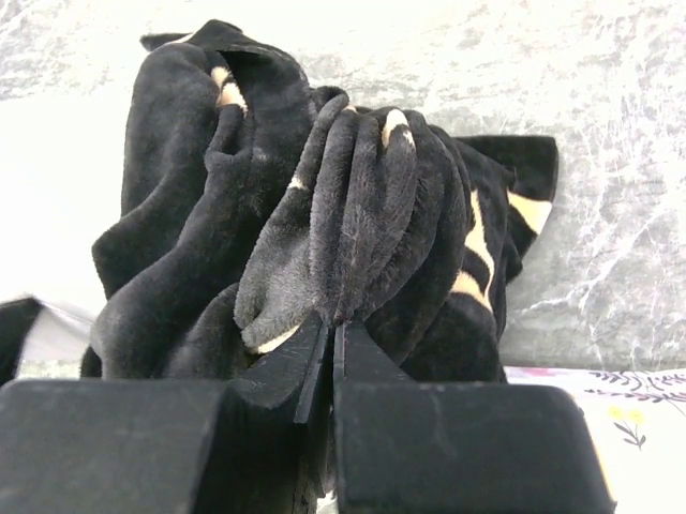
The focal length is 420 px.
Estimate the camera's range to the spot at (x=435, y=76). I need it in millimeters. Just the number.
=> 521
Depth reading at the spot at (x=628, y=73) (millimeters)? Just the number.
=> 495
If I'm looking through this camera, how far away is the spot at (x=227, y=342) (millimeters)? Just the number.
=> 166
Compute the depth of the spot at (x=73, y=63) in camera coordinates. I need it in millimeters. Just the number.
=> 586
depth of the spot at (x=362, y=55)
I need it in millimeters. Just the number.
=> 536
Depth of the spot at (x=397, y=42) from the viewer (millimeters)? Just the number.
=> 533
